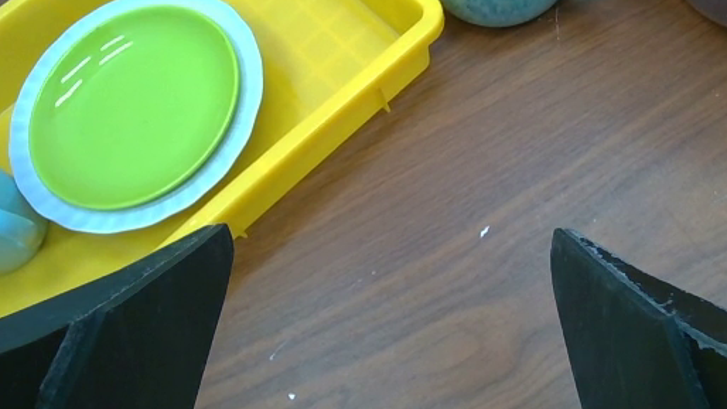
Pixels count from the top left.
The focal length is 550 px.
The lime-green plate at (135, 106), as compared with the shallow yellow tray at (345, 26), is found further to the left in the image.
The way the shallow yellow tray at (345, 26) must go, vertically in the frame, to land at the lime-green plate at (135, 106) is down.
